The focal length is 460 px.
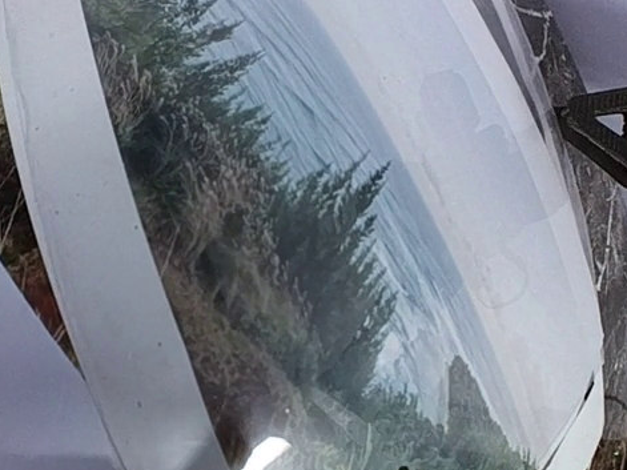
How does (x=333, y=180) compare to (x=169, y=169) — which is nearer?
(x=169, y=169)

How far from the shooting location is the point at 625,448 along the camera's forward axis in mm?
347

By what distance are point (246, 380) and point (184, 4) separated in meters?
0.11

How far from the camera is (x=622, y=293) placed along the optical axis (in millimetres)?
351

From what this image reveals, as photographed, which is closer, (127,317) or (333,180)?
(127,317)

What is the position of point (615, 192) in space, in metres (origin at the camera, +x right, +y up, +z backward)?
(0.296, 0.044, -0.380)

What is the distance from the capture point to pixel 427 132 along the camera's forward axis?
0.18 metres

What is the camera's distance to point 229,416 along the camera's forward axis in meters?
0.11

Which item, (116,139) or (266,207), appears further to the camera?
(266,207)

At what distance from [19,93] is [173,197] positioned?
1.85 inches

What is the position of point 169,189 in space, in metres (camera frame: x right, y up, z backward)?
(-0.035, 0.011, -0.109)

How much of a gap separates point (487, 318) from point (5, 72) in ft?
0.64

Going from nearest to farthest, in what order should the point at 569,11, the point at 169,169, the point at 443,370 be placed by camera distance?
the point at 169,169 → the point at 443,370 → the point at 569,11

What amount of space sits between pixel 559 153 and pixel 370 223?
20.7 cm

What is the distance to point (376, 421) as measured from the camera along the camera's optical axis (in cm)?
13.9

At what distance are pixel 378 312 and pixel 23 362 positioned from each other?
4.16 inches

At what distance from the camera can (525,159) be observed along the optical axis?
0.24 metres

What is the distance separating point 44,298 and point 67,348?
12 millimetres

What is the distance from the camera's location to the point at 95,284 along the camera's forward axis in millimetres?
94

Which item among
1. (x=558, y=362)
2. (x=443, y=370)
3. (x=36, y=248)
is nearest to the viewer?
(x=36, y=248)

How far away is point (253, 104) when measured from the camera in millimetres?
128

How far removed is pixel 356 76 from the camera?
0.520 feet

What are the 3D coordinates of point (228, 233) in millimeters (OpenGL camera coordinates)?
(-22, 0, -117)
